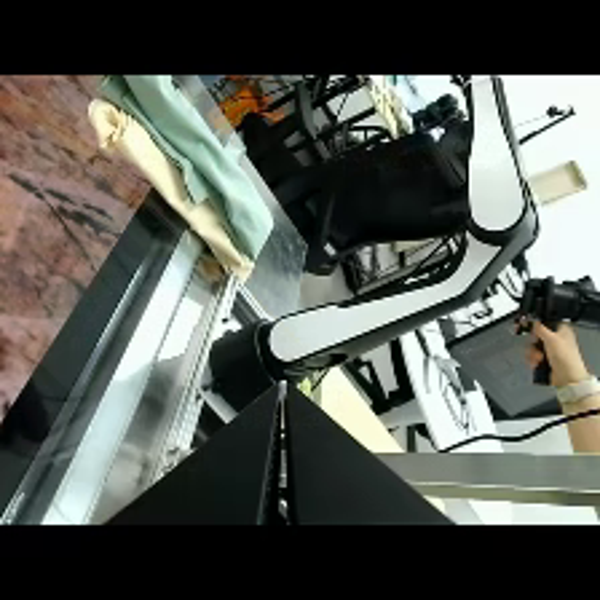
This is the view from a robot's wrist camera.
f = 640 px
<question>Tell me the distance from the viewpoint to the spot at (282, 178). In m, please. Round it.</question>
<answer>2.02</answer>
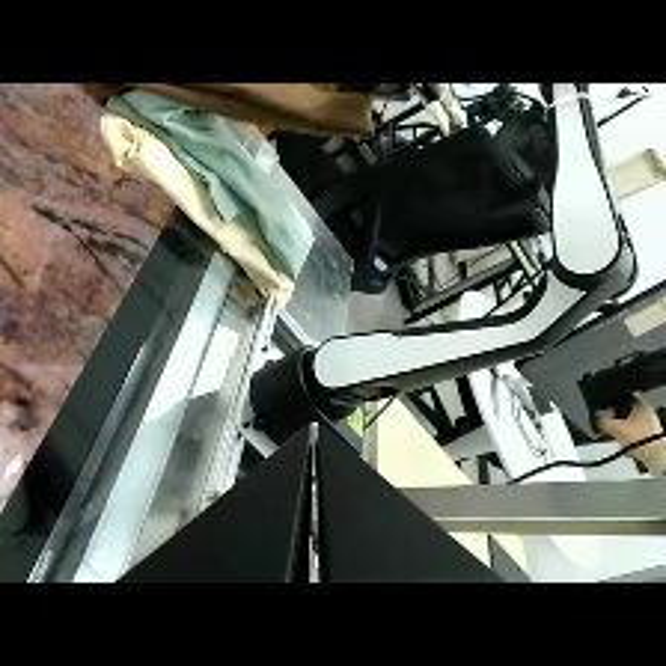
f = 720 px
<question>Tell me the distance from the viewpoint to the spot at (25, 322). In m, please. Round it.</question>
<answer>0.60</answer>
